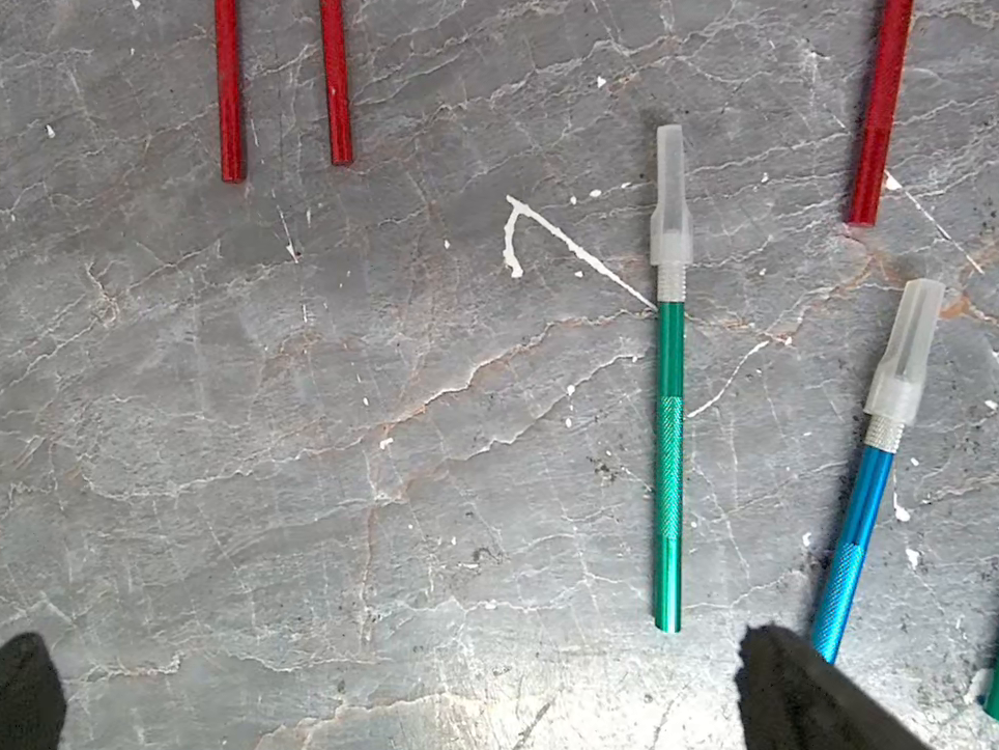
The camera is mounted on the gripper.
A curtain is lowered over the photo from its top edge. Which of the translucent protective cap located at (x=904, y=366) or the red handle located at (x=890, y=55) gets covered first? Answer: The red handle.
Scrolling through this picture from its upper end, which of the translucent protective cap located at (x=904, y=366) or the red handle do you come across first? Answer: The red handle.
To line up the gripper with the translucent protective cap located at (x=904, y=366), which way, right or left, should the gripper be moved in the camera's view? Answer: Right.
